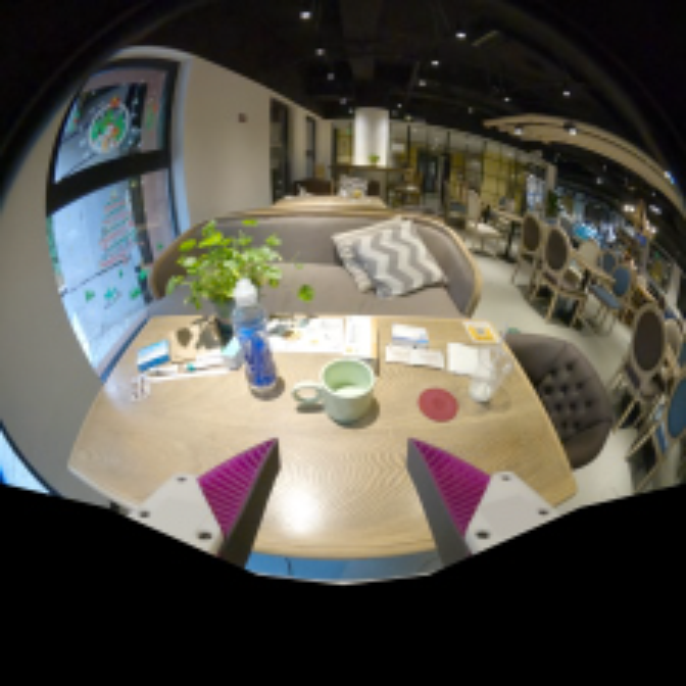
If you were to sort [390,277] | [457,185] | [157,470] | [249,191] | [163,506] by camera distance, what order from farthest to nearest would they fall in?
[457,185]
[249,191]
[390,277]
[157,470]
[163,506]

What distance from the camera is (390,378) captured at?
0.594 meters

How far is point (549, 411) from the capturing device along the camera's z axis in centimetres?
78.9

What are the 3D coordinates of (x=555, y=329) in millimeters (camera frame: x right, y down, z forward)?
(2174, -127, 2101)

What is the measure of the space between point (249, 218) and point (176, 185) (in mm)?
737

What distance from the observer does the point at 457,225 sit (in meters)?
5.361

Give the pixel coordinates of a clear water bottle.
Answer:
(255, 350)

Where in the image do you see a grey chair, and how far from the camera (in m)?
[565, 390], 0.741 m

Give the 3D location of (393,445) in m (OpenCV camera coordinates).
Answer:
(0.089, 0.189, 0.455)

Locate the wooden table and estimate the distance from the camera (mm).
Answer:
[323, 454], 437 mm

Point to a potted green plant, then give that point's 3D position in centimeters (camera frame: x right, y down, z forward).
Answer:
(222,264), at (-30.7, -19.2, 60.1)

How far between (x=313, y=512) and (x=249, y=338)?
32.1cm

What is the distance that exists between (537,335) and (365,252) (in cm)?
93.7

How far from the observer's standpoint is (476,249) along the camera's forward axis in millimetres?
3888

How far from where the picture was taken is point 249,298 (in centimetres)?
44.3

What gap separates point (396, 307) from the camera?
1.242m

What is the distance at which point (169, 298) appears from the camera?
122.8 cm

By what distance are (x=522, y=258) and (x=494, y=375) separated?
298.1 centimetres

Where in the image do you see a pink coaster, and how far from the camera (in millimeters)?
(439, 402), 535 millimeters

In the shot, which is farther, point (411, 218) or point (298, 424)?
point (411, 218)

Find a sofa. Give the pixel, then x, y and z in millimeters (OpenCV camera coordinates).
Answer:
[323,277], at (-121, -361, 1469)

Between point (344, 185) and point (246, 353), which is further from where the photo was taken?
point (344, 185)

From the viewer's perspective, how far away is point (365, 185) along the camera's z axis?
359.7 centimetres
